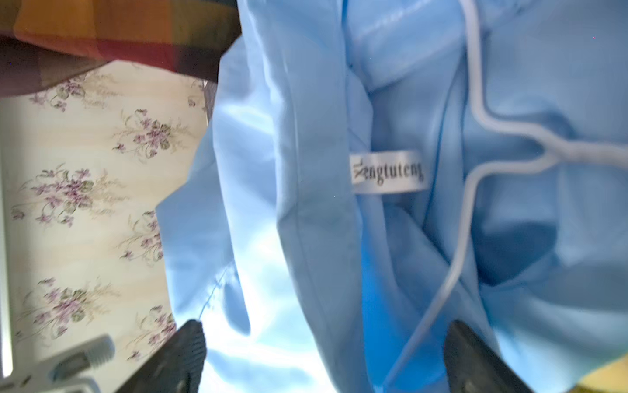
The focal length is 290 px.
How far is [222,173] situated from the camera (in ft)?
0.50

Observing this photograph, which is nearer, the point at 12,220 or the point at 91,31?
the point at 91,31

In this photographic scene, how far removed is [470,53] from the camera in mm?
107

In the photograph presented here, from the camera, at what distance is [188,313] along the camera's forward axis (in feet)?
0.63

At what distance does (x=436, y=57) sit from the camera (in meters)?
0.12

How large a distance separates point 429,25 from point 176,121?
2.518 feet

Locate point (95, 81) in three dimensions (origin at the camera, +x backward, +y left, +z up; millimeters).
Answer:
(-658, 495, 244)

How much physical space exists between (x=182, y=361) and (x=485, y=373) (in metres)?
0.08

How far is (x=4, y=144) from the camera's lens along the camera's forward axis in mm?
579

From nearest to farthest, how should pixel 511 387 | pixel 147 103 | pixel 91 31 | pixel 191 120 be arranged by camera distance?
pixel 511 387, pixel 91 31, pixel 147 103, pixel 191 120

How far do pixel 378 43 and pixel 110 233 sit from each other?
2.469 feet

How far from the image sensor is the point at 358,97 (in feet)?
0.41

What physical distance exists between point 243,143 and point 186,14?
14.6cm

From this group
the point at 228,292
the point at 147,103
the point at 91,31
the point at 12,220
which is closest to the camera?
the point at 228,292

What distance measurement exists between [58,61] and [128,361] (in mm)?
691

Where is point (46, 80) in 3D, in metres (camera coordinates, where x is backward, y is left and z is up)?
(-0.221, 0.203, 0.083)

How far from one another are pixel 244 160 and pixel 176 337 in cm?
8.1

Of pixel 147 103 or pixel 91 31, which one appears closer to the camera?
pixel 91 31

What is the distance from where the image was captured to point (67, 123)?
2.081 feet

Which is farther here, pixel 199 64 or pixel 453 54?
pixel 199 64

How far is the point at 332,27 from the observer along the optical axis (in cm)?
11.4

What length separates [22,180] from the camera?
1.962ft

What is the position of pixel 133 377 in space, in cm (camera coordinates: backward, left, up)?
(-7.2, 4.2, -3.8)
